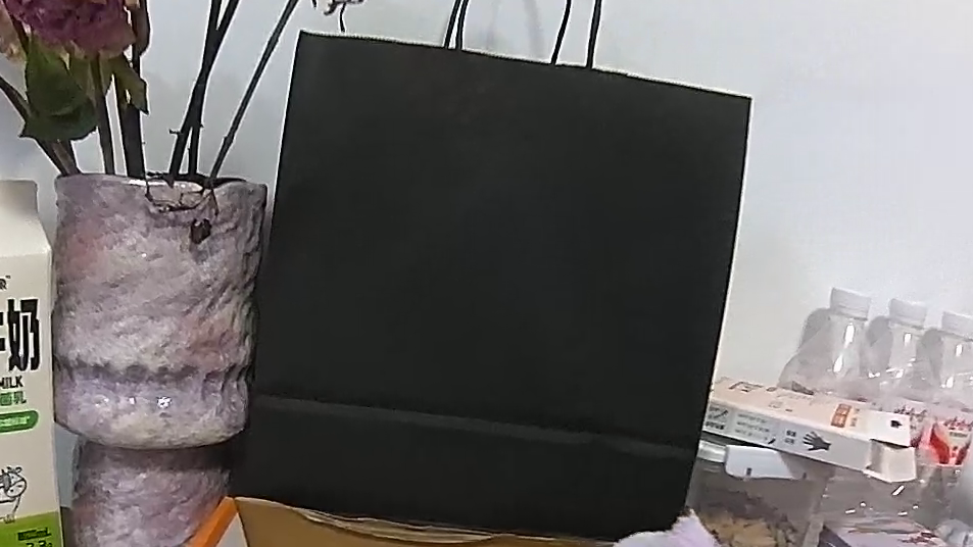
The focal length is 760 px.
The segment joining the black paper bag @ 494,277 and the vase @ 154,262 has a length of 18 cm.
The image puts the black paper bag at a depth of 40 cm.
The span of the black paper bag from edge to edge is 25 cm.
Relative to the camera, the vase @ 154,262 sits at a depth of 38 cm.
